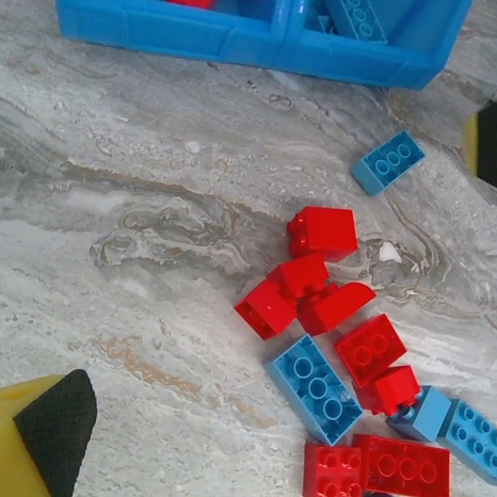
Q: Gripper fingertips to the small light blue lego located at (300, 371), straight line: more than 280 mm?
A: No.
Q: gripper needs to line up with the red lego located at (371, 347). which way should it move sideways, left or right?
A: Right.
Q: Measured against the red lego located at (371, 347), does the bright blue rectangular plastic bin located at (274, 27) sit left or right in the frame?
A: Left.
